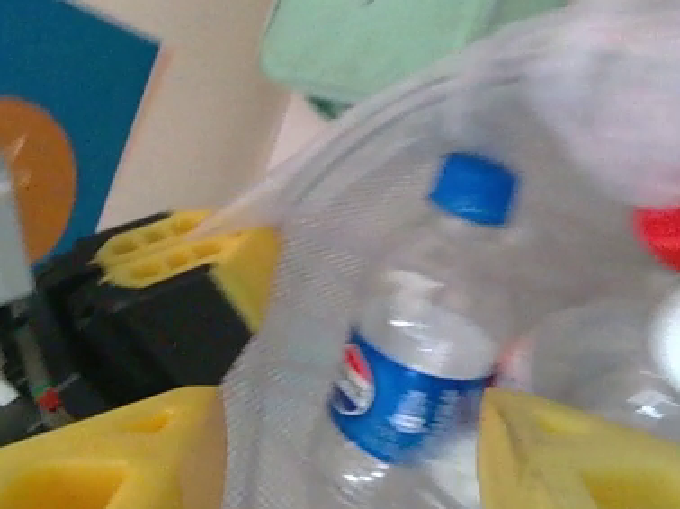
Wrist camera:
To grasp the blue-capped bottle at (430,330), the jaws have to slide right.
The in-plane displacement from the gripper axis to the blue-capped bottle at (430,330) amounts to 2.9 cm right and 9.3 cm down.
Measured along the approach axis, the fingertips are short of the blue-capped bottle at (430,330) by 13.2 cm.
